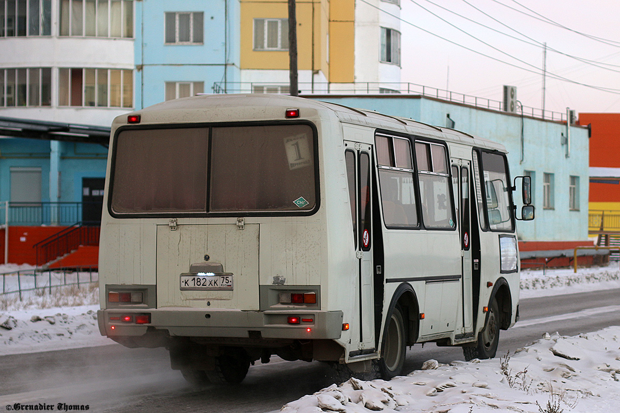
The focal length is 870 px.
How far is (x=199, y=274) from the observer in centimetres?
819

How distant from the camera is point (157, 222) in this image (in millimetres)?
8398

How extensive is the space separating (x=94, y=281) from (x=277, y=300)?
18.9m

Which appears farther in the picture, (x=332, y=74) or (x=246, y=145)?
(x=332, y=74)

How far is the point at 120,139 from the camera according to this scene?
8781 millimetres

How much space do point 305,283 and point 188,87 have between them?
109 ft

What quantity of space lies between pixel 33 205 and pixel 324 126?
32.6 m

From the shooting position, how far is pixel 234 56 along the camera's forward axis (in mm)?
40188

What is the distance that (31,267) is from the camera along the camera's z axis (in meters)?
35.9

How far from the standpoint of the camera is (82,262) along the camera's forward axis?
112 ft

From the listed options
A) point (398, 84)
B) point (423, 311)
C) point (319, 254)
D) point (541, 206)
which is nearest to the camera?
point (319, 254)

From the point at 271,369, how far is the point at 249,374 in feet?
1.51

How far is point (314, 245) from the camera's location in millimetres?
7918

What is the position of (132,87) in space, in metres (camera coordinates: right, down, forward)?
(-8.23, -5.51, 40.03)

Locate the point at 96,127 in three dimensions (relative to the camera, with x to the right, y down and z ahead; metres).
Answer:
(-8.64, -3.19, 35.03)

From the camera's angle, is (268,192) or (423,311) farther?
(423,311)

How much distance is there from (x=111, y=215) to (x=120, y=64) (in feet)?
107

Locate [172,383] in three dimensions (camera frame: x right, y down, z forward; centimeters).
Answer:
(-153, 197, 960)

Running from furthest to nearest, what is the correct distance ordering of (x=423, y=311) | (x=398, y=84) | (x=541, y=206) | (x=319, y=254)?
1. (x=398, y=84)
2. (x=541, y=206)
3. (x=423, y=311)
4. (x=319, y=254)

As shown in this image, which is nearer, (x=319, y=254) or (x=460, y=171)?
(x=319, y=254)

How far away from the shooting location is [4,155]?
39.7 metres

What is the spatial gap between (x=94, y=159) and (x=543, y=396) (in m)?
34.0

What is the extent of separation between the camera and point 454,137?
36.7 feet
